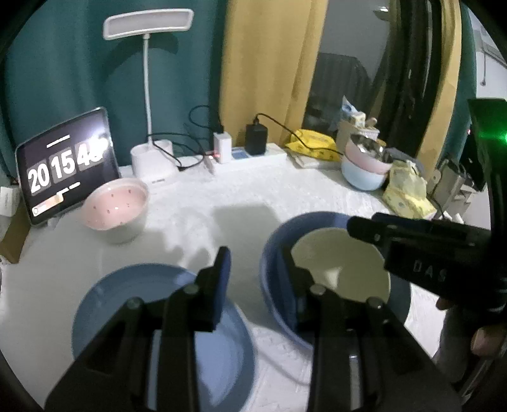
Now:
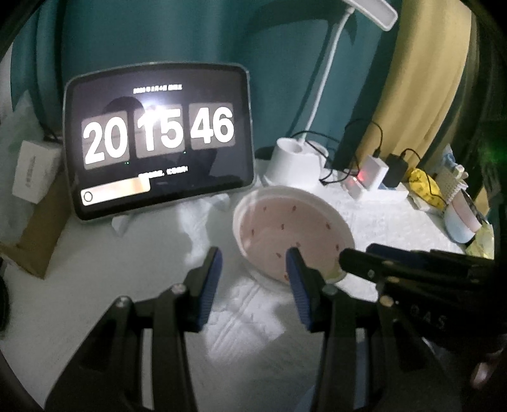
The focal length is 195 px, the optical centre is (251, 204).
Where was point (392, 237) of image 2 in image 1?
[243, 198]
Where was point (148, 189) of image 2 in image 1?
[62, 200]
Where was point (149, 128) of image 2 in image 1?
[57, 165]
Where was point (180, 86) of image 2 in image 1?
[68, 136]
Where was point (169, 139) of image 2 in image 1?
[67, 169]
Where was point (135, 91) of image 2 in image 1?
[47, 146]
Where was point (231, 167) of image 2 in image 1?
[104, 175]
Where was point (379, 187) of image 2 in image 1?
[236, 157]
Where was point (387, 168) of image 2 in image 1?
[229, 139]
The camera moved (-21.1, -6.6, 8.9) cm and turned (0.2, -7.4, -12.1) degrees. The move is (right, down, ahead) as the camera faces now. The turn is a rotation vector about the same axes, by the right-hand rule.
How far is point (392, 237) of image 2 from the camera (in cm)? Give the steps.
Match in image 1: (243, 198)
Lens distortion: too large to triangulate
Depth: about 27.1 cm
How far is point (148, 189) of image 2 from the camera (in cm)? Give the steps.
Match in image 1: (62, 200)
Lens distortion: too large to triangulate
Depth: about 20.3 cm
